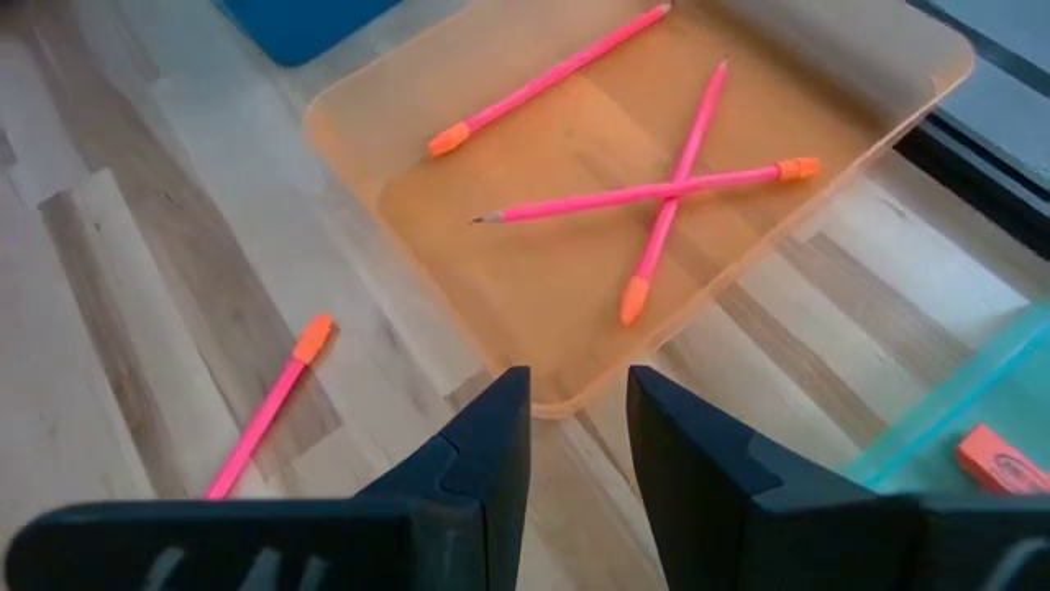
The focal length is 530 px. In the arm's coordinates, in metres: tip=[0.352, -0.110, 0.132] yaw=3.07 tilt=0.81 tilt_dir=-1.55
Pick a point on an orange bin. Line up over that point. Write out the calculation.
Orange bin: pixel (853, 99)
Where the gripper would land: (588, 476)
Gap right in the picture ≈ 0.155 m
Gap up in the picture ≈ 0.198 m
Picture right, in the arm's axes = (cos(yaw), sin(yaw)) = (cos(3.07), sin(3.07)) = (-0.997, 0.072)
Picture up, in the arm's axes = (-sin(yaw), cos(yaw)) = (-0.072, -0.997)
Move = gap right × picture right + gap up × picture up = 0.155 × (-0.997, 0.072) + 0.198 × (-0.072, -0.997) = (-0.169, -0.186) m
New position = tip + move = (0.352, -0.110) + (-0.169, -0.186) = (0.183, -0.296) m
Distance to move = √((-0.169)² + (-0.186)²) = 0.251 m
Lined up already (within 0.02 m)? 0.251 ≥ 0.02, so no
